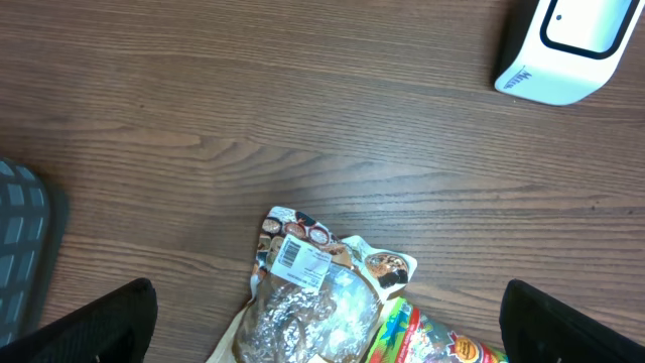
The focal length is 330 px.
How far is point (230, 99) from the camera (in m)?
0.355
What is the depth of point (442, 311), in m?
0.338
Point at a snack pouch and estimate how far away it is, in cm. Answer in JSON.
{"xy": [333, 309], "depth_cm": 30.1}
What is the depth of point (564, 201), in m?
0.350
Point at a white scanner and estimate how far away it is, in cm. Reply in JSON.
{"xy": [564, 50], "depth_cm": 29.7}
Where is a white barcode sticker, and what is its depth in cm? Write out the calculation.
Position in the image: (303, 259)
Endpoints: (277, 252), (324, 275)
Size in pixels = √((324 − 277)² + (275 − 252)²) = 52 px
Actual size ≈ 4.9 cm
Distance = focal length × actual size ÷ size in pixels = 330 × 4.9 ÷ 52 = 31.1 cm
